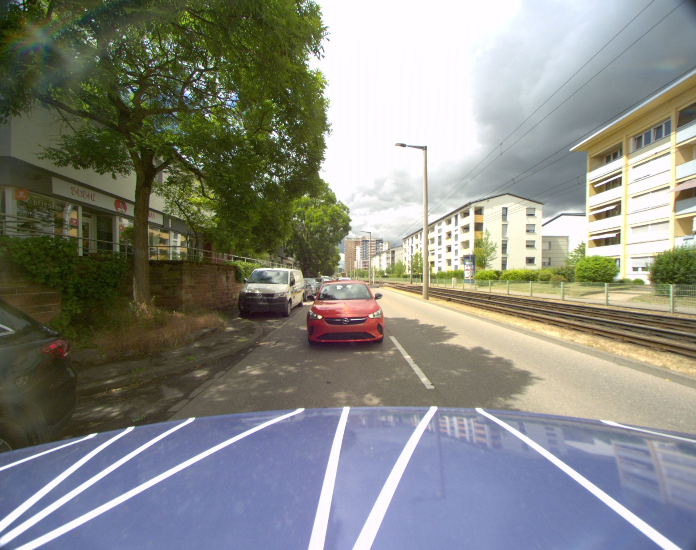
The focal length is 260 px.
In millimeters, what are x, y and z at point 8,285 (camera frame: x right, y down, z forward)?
(-4930, 155, 3718)

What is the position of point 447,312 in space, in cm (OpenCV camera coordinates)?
(396, 151, 1028)

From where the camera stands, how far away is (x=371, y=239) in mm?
47677

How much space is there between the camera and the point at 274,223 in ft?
22.6

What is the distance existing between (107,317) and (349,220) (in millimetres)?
28285

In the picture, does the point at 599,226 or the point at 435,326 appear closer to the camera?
the point at 435,326

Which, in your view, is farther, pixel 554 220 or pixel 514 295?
pixel 554 220

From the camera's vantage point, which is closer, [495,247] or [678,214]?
[678,214]

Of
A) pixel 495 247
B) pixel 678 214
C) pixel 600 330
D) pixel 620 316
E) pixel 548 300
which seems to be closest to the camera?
pixel 600 330

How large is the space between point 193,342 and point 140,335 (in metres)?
0.96

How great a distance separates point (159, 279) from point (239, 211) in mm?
4769

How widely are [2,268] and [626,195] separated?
35.9 meters

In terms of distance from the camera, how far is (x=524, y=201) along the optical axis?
42939mm

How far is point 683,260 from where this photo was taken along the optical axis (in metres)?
12.9

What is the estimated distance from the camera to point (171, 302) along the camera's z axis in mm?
7661

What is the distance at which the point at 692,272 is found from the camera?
499 inches

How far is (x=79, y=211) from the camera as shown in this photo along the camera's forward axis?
8768mm

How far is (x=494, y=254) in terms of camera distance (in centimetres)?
4278

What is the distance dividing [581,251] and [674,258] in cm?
2750

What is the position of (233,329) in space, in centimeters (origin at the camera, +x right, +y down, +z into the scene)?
(-332, 158, 743)

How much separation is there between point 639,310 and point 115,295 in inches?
755

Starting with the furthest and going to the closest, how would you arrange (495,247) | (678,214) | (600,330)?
(495,247) > (678,214) > (600,330)

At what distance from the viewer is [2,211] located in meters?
7.05
